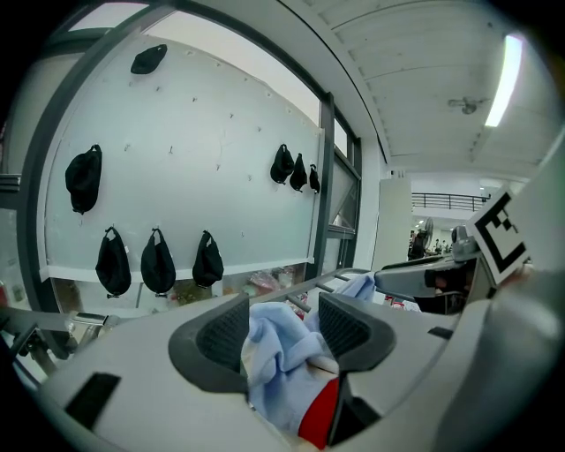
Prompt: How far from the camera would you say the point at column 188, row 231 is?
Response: 19.9 in

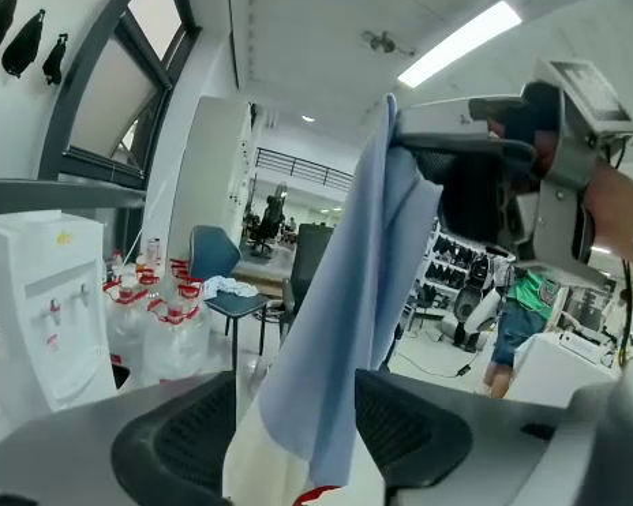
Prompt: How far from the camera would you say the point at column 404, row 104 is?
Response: 88.7 in

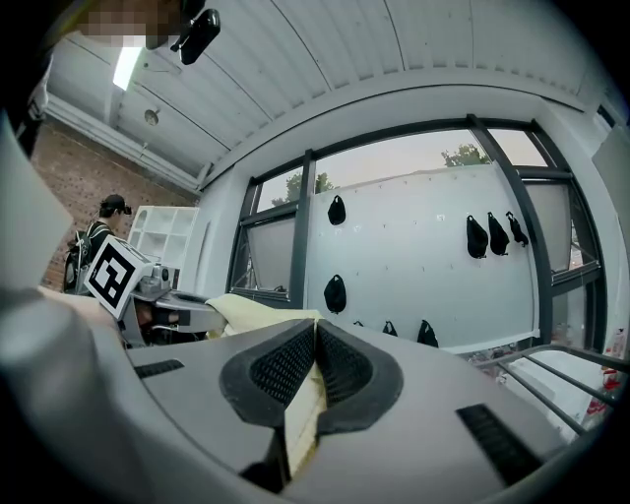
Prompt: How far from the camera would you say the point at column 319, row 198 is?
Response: 50.6 in

